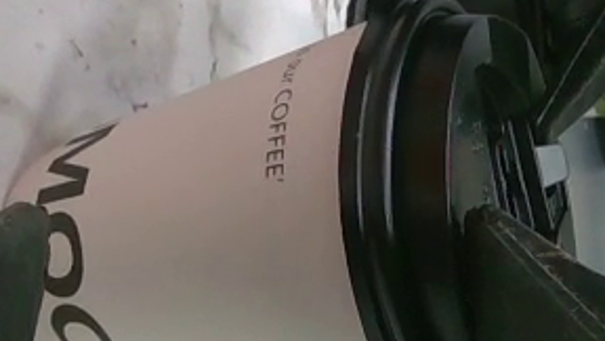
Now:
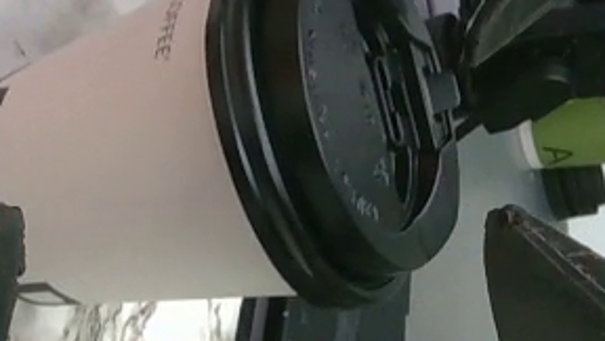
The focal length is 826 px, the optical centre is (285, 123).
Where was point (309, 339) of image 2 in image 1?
hidden
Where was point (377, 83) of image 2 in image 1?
moved
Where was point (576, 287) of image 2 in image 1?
on the gripper
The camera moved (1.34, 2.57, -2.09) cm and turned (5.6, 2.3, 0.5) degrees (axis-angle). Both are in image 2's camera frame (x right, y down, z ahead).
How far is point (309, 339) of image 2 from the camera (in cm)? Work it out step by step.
Match in image 1: hidden, so can't triangulate
Estimated depth ~ 38.4 cm
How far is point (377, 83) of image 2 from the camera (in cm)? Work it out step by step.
Match in image 1: it moved, so can't triangulate
Estimated depth ~ 18.4 cm
